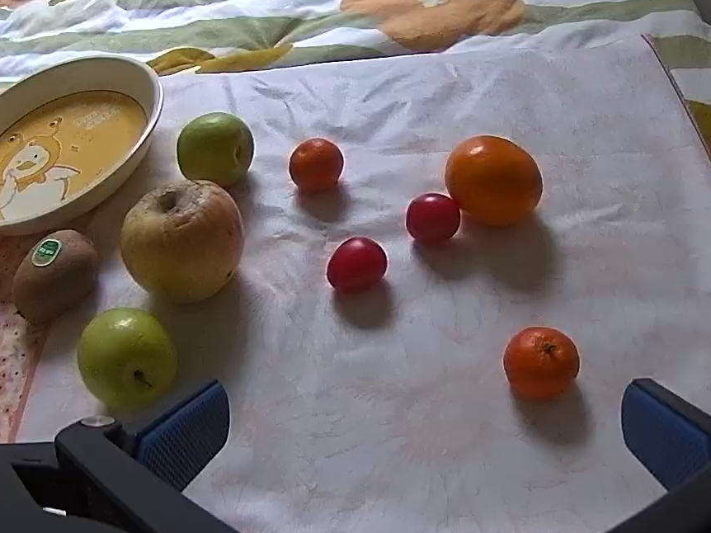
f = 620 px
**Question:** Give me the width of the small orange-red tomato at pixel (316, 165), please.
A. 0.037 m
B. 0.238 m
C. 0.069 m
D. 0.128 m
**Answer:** A

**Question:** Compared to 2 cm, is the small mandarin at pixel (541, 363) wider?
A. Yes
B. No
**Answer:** A

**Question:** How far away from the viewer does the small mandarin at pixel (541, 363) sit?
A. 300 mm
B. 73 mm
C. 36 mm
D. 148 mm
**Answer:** A

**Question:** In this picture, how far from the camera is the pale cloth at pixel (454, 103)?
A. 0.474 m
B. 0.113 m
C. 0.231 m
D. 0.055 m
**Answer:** A

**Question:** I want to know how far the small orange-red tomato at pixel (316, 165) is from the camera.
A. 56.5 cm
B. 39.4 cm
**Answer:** B

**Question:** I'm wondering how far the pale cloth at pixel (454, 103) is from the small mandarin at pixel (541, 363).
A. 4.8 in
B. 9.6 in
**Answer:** B

